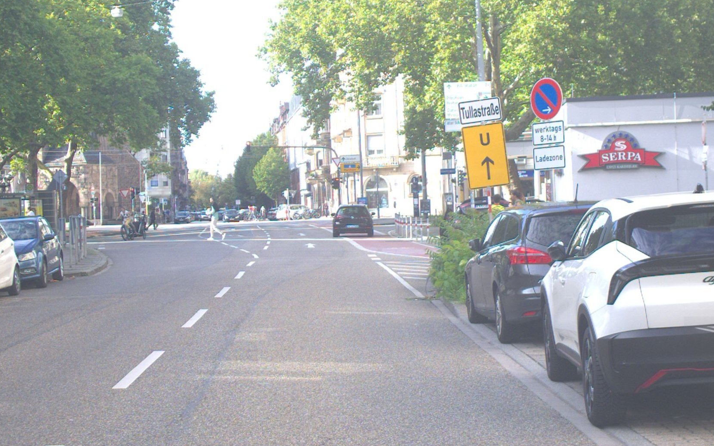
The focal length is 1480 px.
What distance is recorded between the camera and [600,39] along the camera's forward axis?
172 ft

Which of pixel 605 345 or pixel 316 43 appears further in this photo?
pixel 316 43

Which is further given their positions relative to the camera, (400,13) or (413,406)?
(400,13)

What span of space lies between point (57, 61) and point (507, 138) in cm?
5820

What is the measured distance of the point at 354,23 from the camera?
2139 inches

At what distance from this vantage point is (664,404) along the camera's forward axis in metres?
9.61

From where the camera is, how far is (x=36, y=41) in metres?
68.9

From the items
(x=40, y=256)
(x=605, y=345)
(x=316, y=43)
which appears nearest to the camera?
(x=605, y=345)

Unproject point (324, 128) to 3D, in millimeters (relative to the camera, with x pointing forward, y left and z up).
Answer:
(69455, 1530, 4426)

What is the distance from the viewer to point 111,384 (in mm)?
12723

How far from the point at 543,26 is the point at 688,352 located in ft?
141

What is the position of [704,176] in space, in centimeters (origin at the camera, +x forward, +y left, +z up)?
(4716, -1103, 148)

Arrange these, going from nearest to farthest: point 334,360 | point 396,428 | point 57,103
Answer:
point 396,428 → point 334,360 → point 57,103

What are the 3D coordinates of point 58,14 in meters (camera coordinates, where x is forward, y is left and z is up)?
(75.95, 15.35, 10.64)

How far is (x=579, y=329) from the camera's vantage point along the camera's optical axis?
11054 millimetres

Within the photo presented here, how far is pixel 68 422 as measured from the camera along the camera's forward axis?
10.4 m

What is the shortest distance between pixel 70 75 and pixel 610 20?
105ft

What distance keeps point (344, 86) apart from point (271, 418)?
55.6 m

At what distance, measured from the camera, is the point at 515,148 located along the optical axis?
68.6 ft

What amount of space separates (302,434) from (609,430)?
6.72 ft

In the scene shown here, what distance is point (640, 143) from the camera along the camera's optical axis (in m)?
47.2

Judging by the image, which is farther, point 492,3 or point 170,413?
point 492,3

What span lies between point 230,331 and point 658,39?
1597 inches
